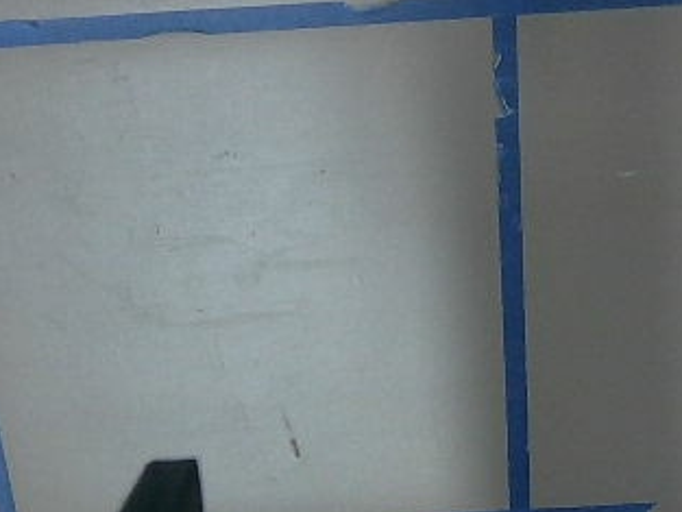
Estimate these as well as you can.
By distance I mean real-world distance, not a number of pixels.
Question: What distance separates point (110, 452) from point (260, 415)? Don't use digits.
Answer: seven centimetres

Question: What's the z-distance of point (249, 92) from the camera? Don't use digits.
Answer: forty-two centimetres

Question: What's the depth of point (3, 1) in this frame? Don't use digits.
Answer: forty-two centimetres

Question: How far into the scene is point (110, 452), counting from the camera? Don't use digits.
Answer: forty-eight centimetres

